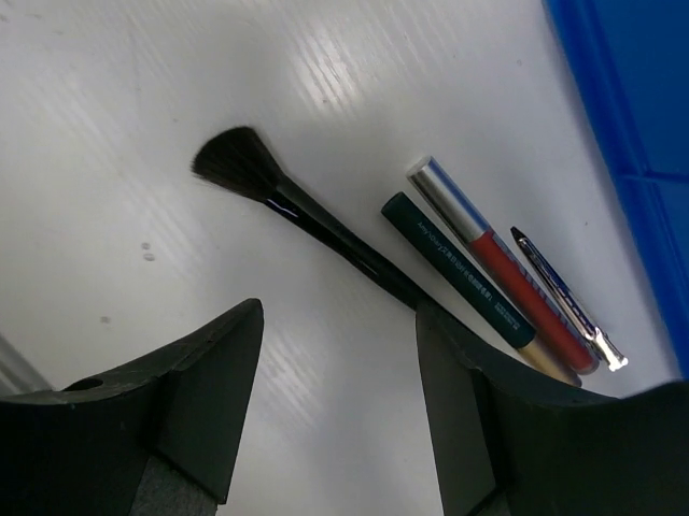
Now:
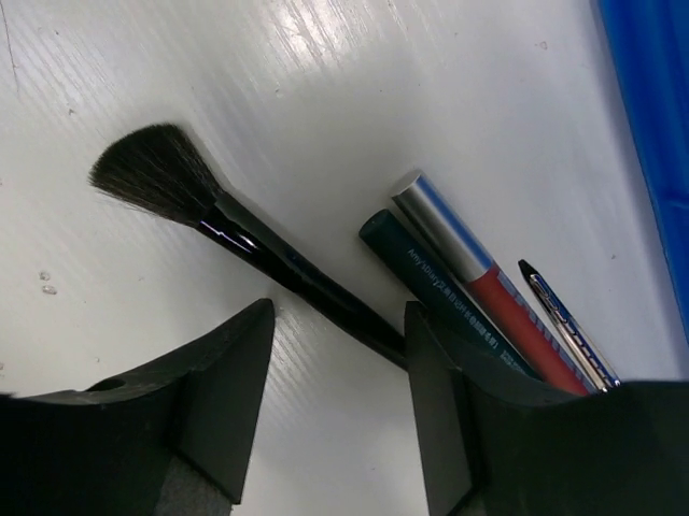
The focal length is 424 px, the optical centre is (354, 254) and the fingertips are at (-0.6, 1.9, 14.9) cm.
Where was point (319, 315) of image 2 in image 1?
[357, 271]
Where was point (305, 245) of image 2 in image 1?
[343, 218]
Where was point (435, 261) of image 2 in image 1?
[439, 230]
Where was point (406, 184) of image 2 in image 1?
[420, 166]
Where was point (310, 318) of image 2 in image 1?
[349, 276]
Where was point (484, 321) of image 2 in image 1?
[481, 278]
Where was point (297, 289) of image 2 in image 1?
[340, 251]
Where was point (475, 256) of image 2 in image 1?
[474, 221]
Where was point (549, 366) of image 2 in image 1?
[537, 311]
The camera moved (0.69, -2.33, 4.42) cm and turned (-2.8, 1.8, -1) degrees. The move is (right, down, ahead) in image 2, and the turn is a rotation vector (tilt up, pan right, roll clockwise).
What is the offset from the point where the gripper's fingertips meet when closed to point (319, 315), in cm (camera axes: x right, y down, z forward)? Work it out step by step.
Match in image 1: (357, 271)
Lens distortion: small
With the camera's turn undone = (357, 271) rotated by (2.8, -1.8, 1) degrees = (344, 250)
Disparity in y = 250 − 315 = -65 px
Pixels from centre = 250 − 254 = -4 px
Depth = (focal length × move down − pixels from centre × move ahead) ÷ disparity = (424 × (-2.33) − (-4) × 4.42) ÷ (-65) = (-987.92 − (-17.68)) ÷ (-65) = -970.24 ÷ (-65) = 14.9 cm
Right of the camera = (x − centre x) × depth ÷ focal length = (319 − 354) × 14.9 ÷ 424 = -1.2 cm
Down from the camera = (y − centre y) × depth ÷ focal length = (315 − 254) × 14.9 ÷ 424 = 2.1 cm
From the fingertips = (right, down, depth) − fingertips = (-1.2, 2.1, 14.9) − (-0.6, 1.9, 14.9) = (-0.6, 0.2, 0.0) cm
If I closed now, would that point be between the fingertips? yes
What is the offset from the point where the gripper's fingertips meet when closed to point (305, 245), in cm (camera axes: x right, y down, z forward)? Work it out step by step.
Match in image 1: (343, 218)
Lens distortion: small
With the camera's turn undone = (343, 218) rotated by (2.8, -1.8, 1) degrees = (330, 197)
Disparity in y = 197 − 245 = -48 px
Pixels from centre = 197 − 254 = -57 px
Depth = (focal length × move down − pixels from centre × move ahead) ÷ disparity = (424 × (-2.33) − (-57) × 4.42) ÷ (-48) = (-987.92 − (-251.94)) ÷ (-48) = -735.98 ÷ (-48) = 15.3 cm
Right of the camera = (x − centre x) × depth ÷ focal length = (305 − 354) × 15.3 ÷ 424 = -1.8 cm
Down from the camera = (y − centre y) × depth ÷ focal length = (245 − 254) × 15.3 ÷ 424 = -0.3 cm
From the fingertips = (right, down, depth) − fingertips = (-1.8, -0.3, 15.3) − (-0.6, 1.9, 14.9) = (-1.2, -2.2, 0.4) cm
If I closed now, would that point be between the fingertips? no
